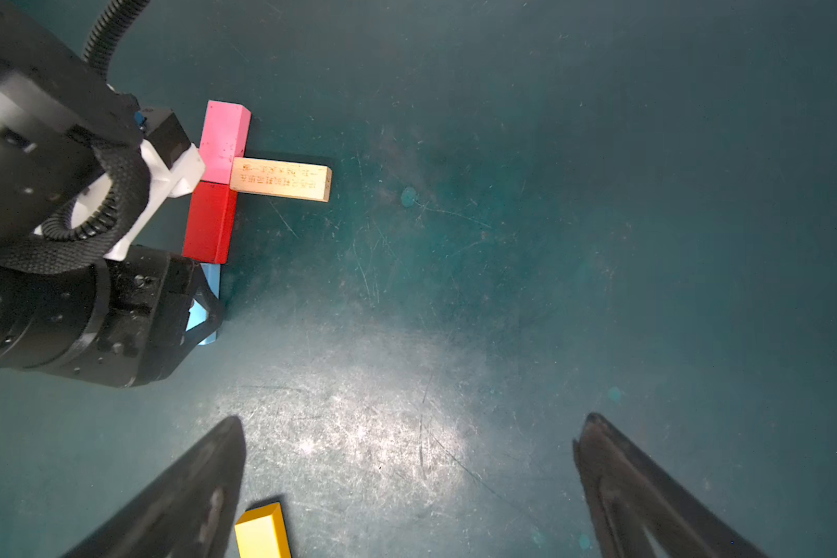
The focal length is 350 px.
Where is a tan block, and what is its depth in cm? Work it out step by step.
Pixel: (281, 181)
Opposite edges: (231, 173), (331, 184)
Span in the image = √((331 − 231)² + (184 − 173)²) = 101 px
Real span ≈ 8.2 cm
Depth = focal length × real span ÷ span in the image = 350 × 8.2 ÷ 101 = 28.4 cm
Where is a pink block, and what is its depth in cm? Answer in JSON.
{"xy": [224, 141], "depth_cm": 28.2}
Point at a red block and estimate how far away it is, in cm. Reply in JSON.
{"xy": [211, 223], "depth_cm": 27.9}
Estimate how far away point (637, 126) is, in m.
0.284
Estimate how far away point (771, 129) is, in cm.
28.0
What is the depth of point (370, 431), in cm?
27.5
